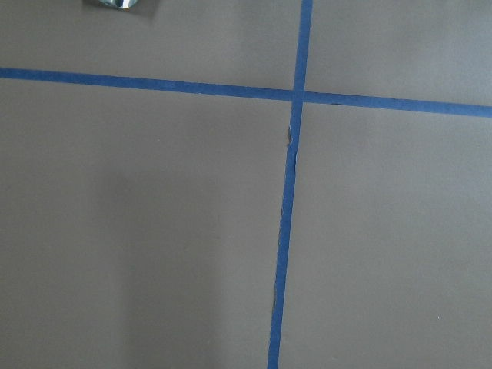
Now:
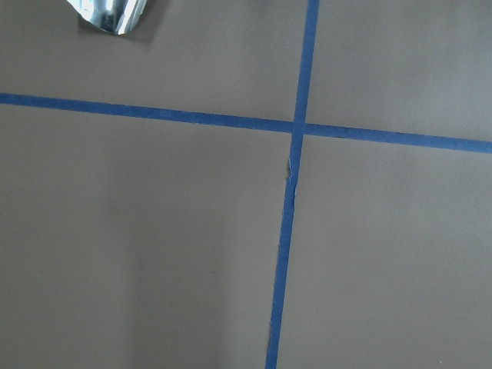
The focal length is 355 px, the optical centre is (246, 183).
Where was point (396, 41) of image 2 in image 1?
[389, 12]
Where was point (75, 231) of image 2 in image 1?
[83, 201]
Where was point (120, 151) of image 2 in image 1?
[125, 121]
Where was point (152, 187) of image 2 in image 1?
[157, 157]
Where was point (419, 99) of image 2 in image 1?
[412, 66]
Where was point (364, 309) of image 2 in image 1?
[364, 269]
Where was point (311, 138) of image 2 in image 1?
[310, 106]
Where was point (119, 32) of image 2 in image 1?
[123, 6]
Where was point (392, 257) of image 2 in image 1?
[390, 218]
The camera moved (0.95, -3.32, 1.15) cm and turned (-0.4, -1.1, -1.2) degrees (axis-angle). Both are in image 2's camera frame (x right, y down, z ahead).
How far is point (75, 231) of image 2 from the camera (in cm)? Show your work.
Match in image 1: (83, 201)
Lens distortion: small
Without the rotation = (83, 201) rotated by (0.4, 1.1, 1.2) degrees = (91, 195)
Shift in y = 195 − 231 = -36 px
Pixels from centre = 195 − 183 = 12 px
Depth = (focal length × move down − pixels from centre × move ahead) ÷ shift = (355 × (-3.32) − 12 × 1.15) ÷ (-36) = (-1178.6 − 13.8) ÷ (-36) = -1192.4 ÷ (-36) = 33.1 cm
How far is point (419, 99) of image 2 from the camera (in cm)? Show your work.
Match in image 1: (412, 66)
Lens distortion: small
Without the rotation = (412, 66) rotated by (0.4, 1.1, 1.2) degrees = (423, 66)
Shift in y = 66 − 99 = -33 px
Pixels from centre = 66 − 183 = -117 px
Depth = (focal length × move down − pixels from centre × move ahead) ÷ shift = (355 × (-3.32) − (-117) × 1.15) ÷ (-33) = (-1178.6 − (-134.55)) ÷ (-33) = -1044.05 ÷ (-33) = 31.6 cm
